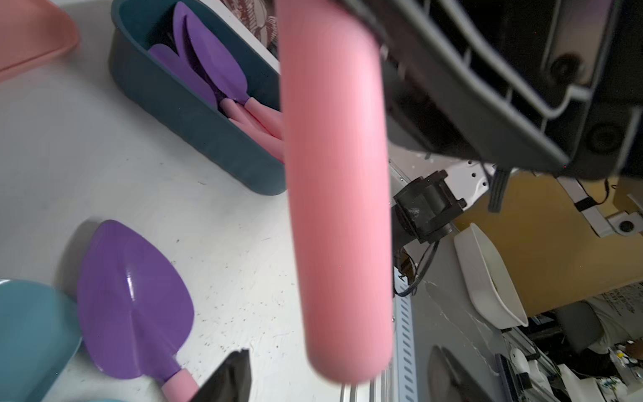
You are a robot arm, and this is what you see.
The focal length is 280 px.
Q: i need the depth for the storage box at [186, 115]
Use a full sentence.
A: The distance between the lens and the storage box at [186, 115] is 292 mm.
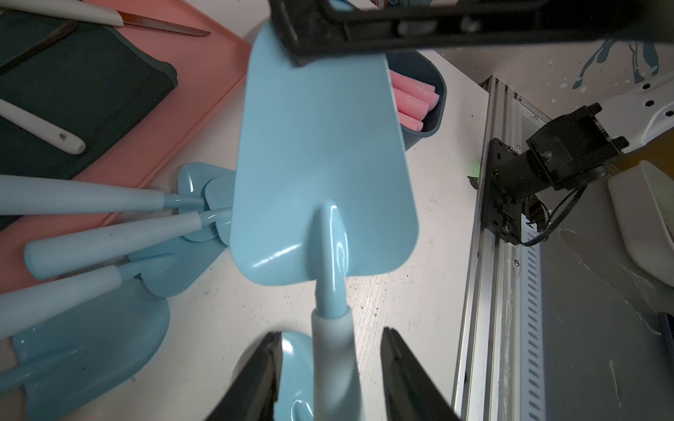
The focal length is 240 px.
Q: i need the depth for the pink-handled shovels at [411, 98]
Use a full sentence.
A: The distance between the lens and the pink-handled shovels at [411, 98] is 340 mm.
